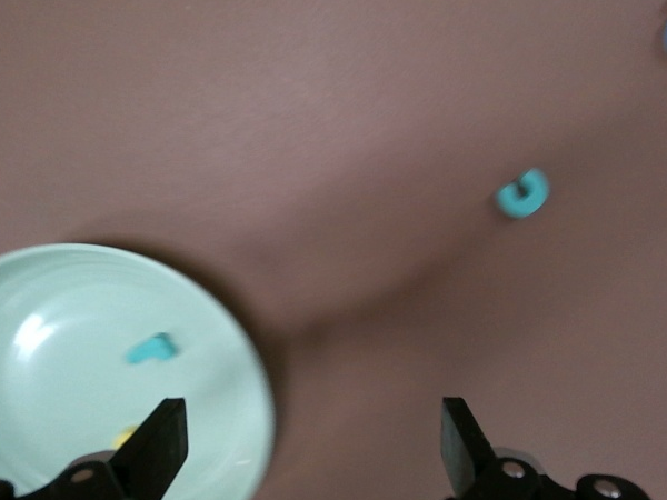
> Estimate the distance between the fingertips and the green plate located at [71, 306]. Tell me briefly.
I estimate 170 mm.
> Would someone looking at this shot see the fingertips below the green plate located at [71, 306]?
Yes.
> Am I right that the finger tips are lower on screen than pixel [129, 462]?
No.
